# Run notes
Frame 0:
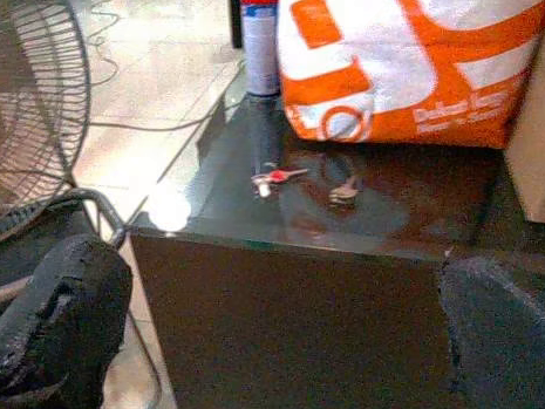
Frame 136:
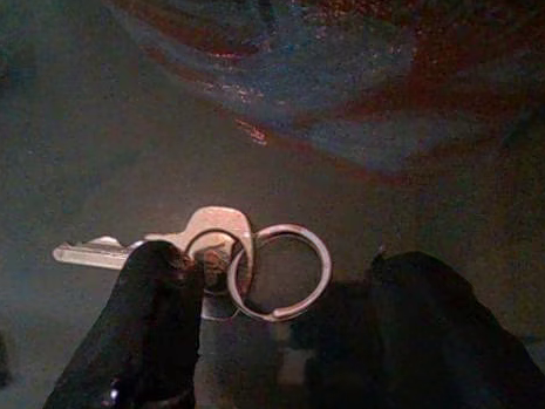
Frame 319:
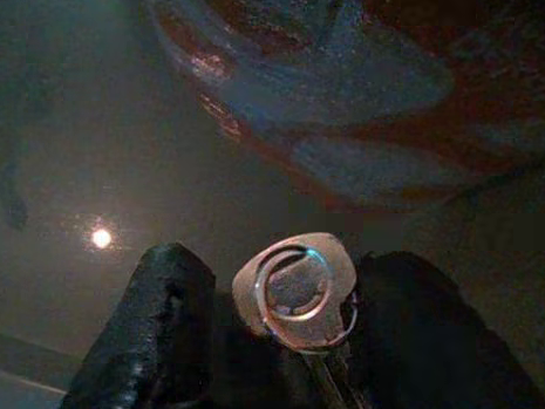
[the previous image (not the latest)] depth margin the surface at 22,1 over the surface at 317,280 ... 2.8 centimetres
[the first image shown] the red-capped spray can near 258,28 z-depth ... 74.4 centimetres
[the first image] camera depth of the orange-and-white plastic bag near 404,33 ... 56.5 centimetres
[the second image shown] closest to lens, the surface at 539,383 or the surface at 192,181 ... the surface at 539,383
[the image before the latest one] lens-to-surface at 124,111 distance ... 13.4 centimetres
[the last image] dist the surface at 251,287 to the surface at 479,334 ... 4.0 centimetres
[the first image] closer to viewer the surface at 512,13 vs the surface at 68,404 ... the surface at 68,404
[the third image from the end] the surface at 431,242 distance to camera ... 50.6 centimetres
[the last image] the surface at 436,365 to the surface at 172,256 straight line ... 4.9 centimetres
